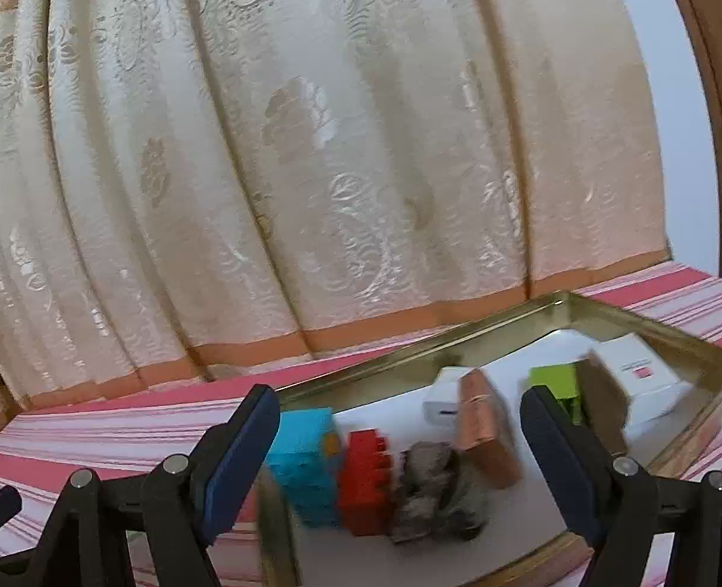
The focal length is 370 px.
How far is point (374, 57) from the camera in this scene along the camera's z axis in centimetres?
35.0

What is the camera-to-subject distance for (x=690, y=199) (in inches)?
17.25

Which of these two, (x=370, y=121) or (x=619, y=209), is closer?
(x=370, y=121)

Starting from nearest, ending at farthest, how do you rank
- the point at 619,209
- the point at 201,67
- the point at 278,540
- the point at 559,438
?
1. the point at 559,438
2. the point at 278,540
3. the point at 201,67
4. the point at 619,209

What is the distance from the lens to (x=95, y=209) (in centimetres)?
33.9

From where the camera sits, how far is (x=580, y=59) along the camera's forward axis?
0.305 metres

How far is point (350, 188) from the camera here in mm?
364

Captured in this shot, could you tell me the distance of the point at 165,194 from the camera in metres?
0.369

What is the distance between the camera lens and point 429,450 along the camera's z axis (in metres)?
0.191

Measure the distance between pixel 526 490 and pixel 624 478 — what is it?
0.140m

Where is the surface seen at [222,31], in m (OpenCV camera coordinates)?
(-0.174, -0.307, 0.329)

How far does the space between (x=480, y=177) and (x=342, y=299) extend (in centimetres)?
20.2

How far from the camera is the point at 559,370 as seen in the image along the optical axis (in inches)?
8.64

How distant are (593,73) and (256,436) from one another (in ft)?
1.569

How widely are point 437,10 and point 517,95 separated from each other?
0.415 ft

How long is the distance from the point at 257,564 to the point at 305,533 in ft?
0.126

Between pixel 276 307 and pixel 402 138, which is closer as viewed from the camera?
pixel 402 138

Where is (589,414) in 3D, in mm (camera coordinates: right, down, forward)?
(137, 75, 181)

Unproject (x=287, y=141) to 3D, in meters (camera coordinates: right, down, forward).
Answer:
(-0.079, -0.156, 0.352)

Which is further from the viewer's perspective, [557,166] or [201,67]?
[557,166]

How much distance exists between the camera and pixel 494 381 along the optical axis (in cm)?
28.4

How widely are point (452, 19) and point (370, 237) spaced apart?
25.6cm

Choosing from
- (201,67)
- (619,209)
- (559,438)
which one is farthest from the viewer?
(619,209)
